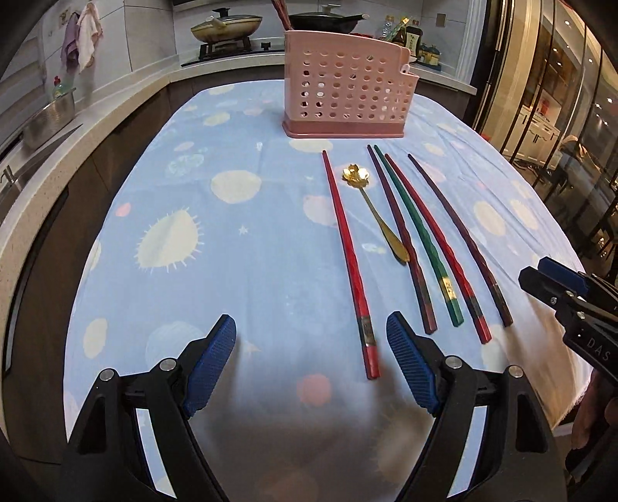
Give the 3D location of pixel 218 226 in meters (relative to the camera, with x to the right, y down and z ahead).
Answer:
(-0.076, -0.020, 0.187)

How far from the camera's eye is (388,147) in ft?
0.952

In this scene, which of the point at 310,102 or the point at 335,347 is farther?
the point at 310,102

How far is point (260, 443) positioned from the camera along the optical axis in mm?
97

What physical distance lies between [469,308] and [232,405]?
179mm

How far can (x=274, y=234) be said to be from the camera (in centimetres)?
18.6

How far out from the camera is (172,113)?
2.166ft

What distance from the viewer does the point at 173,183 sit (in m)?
0.220

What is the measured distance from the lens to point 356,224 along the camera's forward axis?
0.197m

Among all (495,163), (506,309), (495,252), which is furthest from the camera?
(495,163)

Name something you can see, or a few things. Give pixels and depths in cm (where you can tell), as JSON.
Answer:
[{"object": "pink perforated holder", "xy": [348, 89], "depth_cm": 24.3}, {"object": "blue spotted tablecloth", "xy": [216, 239], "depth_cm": 17.9}, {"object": "gold spoon", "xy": [371, 209], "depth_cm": 21.0}, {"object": "steel pot", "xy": [50, 120]}]

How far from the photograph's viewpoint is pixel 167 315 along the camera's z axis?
13.8 cm

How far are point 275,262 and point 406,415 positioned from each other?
0.449 feet

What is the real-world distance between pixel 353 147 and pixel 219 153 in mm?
168

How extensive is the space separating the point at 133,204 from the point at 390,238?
260 millimetres

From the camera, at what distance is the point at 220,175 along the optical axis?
229 mm

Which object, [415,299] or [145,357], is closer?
[145,357]

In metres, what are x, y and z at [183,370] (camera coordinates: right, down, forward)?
(-0.046, 0.044, 0.070)
